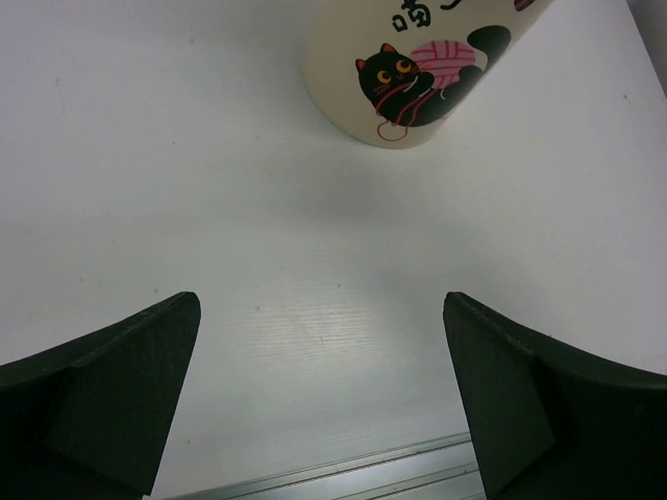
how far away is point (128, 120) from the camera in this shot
~0.400 metres.
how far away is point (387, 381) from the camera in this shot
~0.406 metres.
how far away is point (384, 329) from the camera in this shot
~0.420 metres.
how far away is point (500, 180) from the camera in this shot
~0.520 metres.
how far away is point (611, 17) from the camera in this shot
~0.697 metres.
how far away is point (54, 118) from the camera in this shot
~0.379 metres.
